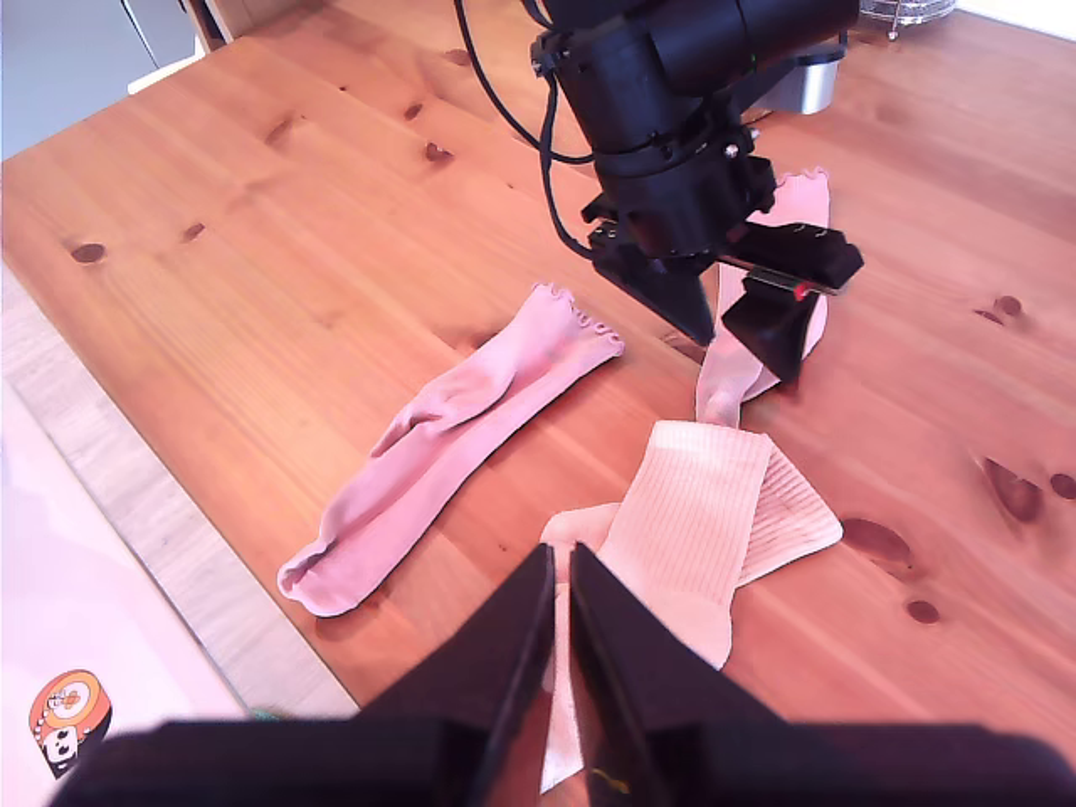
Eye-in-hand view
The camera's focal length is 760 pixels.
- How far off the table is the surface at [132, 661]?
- Approx. 2.0 cm
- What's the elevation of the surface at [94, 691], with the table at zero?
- Approx. 2.1 cm
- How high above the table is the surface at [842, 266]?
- Approx. 14.2 cm
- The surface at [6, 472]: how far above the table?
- Approx. 1.6 cm
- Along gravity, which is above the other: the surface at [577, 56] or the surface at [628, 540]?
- The surface at [577, 56]
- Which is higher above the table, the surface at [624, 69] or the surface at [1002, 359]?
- The surface at [624, 69]
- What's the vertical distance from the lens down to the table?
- Approx. 37.1 cm
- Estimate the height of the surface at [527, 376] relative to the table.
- Approx. 0.0 cm
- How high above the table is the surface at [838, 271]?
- Approx. 14.2 cm
